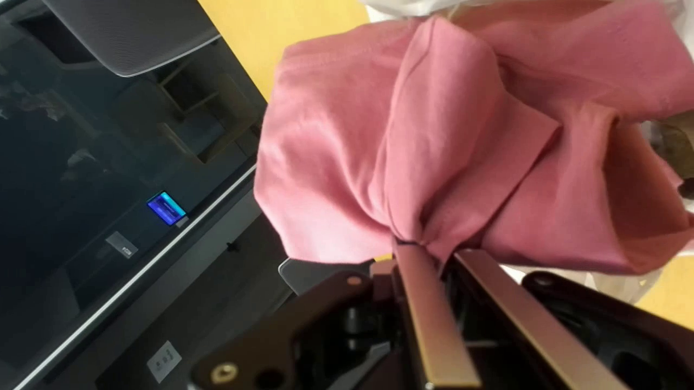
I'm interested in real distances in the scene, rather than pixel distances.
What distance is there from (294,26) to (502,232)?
0.468 meters

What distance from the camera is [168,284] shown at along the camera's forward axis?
353.3 cm

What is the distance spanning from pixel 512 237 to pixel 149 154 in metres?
3.683

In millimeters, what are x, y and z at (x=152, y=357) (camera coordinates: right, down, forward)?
(-1548, 1264, 3137)

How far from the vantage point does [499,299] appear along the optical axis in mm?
105

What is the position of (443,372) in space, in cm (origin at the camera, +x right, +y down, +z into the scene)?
(1.7, 3.2, 7.3)

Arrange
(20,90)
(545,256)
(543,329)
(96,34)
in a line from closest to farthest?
(543,329) < (545,256) < (96,34) < (20,90)

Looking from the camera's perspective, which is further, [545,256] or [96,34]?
[96,34]

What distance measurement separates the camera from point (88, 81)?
9.726 feet

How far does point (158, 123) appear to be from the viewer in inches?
131.77

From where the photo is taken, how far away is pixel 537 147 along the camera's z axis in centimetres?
12.9

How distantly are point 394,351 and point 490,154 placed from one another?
7.4cm

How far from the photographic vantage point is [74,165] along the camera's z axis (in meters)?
3.024

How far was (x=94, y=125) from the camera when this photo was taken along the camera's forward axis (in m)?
3.048

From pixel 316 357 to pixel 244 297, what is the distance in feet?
11.077

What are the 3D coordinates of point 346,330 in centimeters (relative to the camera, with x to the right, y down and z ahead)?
(-0.1, 3.9, 11.7)

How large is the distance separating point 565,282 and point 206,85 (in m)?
3.689

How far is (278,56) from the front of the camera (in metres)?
0.600

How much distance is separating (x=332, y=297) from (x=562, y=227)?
7.3 centimetres

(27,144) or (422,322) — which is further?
(27,144)

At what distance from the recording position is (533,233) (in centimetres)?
12.6

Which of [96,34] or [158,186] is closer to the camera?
[96,34]

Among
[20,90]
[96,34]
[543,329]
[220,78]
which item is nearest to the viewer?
[543,329]
